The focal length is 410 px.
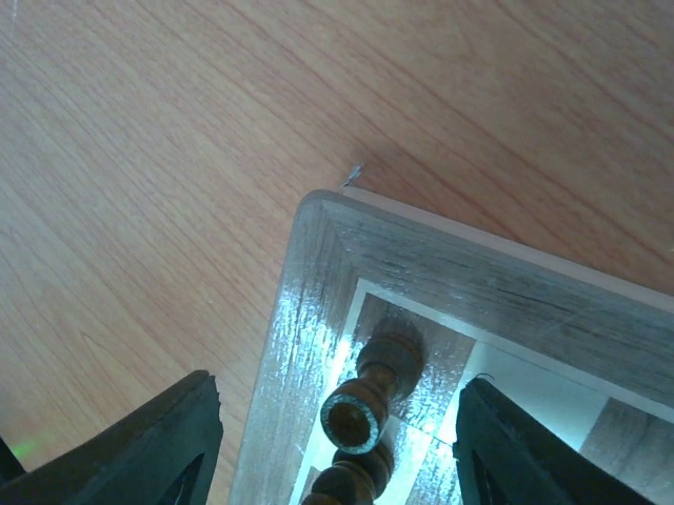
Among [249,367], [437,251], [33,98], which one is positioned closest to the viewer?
[437,251]

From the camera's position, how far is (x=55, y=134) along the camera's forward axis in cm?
18.5

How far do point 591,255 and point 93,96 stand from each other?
0.632 ft

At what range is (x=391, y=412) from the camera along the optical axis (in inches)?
4.44

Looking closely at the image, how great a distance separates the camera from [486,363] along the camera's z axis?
100 mm

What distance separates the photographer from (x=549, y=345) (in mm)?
93

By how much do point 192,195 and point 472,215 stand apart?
0.104 metres

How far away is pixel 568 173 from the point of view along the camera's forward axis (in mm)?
107

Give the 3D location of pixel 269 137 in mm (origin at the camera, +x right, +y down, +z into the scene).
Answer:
(-23, -39, 141)

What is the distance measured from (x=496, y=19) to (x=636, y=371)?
0.302ft

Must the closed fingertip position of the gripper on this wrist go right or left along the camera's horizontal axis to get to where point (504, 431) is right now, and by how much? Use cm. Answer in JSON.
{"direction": "right", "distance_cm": 2.7}

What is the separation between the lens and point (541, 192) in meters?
0.111

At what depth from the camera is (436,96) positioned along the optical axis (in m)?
0.117

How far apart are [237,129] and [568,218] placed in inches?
4.29

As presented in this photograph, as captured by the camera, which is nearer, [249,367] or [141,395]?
[249,367]

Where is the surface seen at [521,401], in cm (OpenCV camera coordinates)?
(4.4, 3.6, 9.8)

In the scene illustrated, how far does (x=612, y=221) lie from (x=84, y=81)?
0.200 metres

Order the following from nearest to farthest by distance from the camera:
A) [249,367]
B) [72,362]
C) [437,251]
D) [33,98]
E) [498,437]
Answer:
1. [498,437]
2. [437,251]
3. [249,367]
4. [33,98]
5. [72,362]

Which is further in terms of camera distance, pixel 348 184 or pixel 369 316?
pixel 348 184

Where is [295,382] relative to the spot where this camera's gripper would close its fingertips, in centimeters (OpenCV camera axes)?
(-1.4, 0.6, 3.0)

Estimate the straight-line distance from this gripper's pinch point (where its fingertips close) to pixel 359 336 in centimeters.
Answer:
2.1

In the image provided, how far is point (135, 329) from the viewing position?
0.187 meters

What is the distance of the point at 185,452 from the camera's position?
0.076 metres

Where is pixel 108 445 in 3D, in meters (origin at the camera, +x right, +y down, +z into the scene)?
(-0.034, 0.029, 0.061)

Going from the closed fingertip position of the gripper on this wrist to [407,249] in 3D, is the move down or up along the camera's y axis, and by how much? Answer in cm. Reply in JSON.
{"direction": "up", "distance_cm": 3.4}

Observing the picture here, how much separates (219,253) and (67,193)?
8.9cm

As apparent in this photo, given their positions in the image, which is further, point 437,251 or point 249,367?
point 249,367
